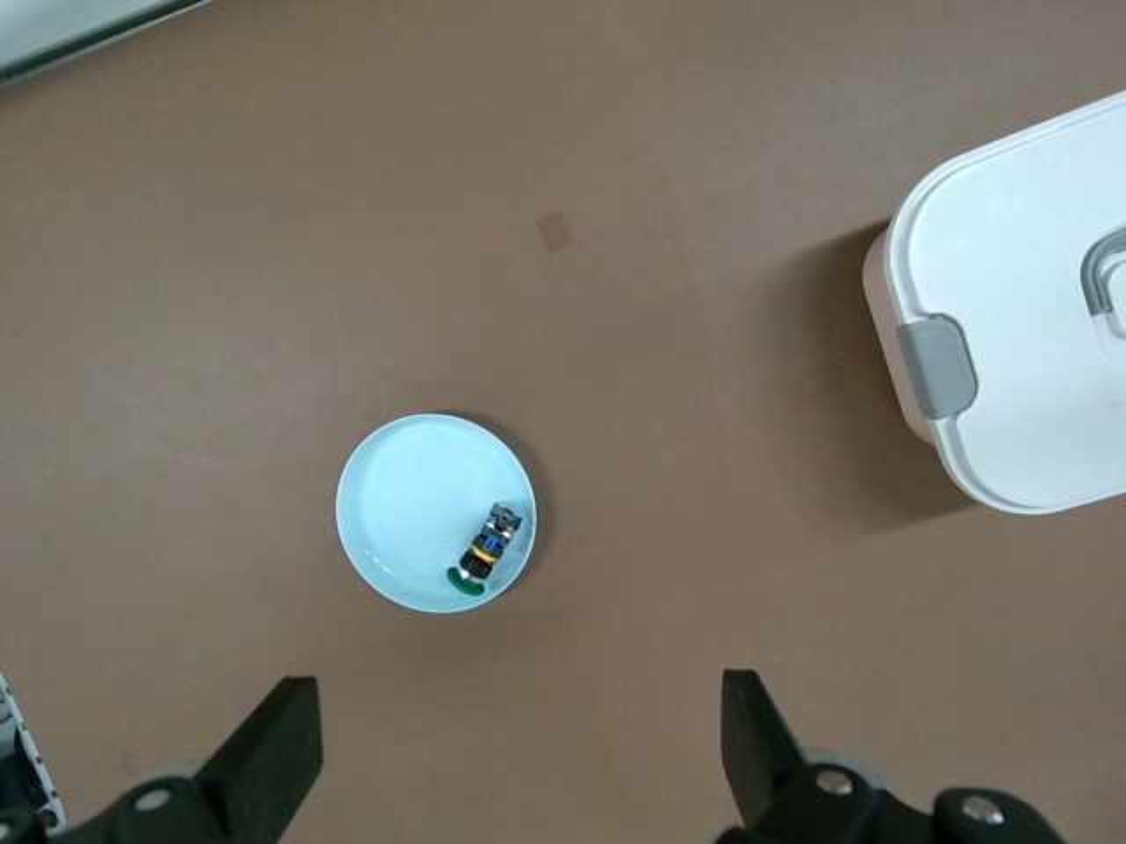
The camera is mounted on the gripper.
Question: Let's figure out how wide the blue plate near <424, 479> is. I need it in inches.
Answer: I'd say 7.2 inches.

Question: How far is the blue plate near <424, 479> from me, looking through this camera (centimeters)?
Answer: About 62.8 centimeters from the camera.

